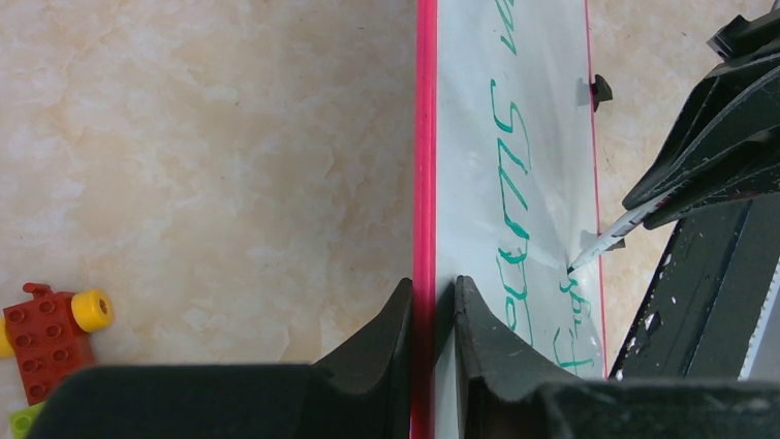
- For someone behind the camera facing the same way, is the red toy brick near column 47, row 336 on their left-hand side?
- yes
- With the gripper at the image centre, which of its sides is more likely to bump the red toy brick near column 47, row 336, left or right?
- left
